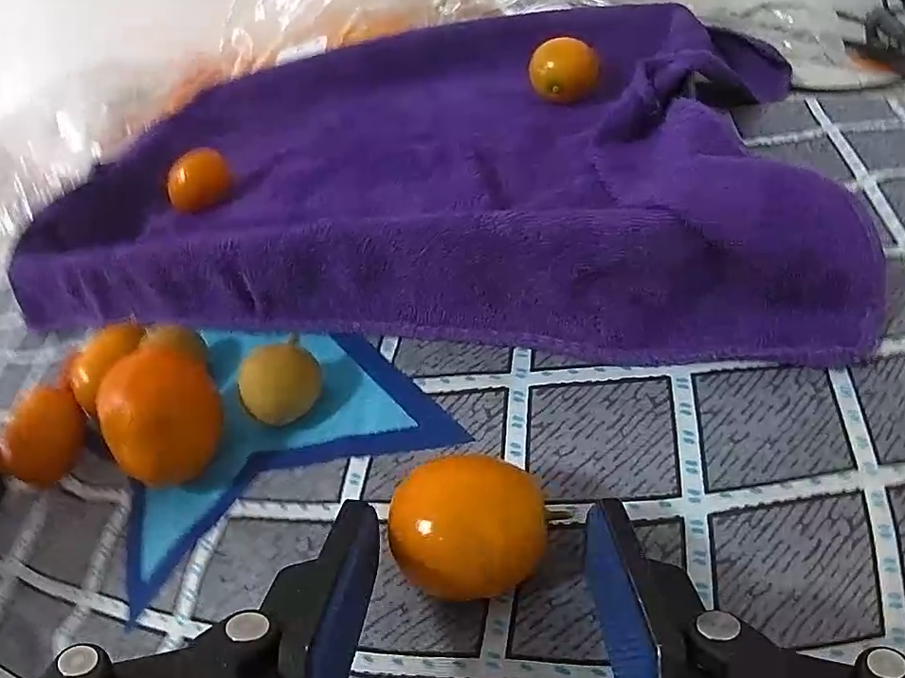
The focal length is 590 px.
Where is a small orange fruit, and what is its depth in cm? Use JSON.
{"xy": [467, 532], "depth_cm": 10.4}
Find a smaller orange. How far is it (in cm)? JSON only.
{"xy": [198, 182], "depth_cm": 26.2}
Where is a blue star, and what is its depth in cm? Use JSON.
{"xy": [367, 408], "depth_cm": 16.6}
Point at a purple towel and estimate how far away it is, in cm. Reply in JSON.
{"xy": [409, 190], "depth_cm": 22.9}
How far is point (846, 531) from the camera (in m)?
0.10
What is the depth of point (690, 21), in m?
0.23
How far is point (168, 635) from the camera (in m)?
0.13
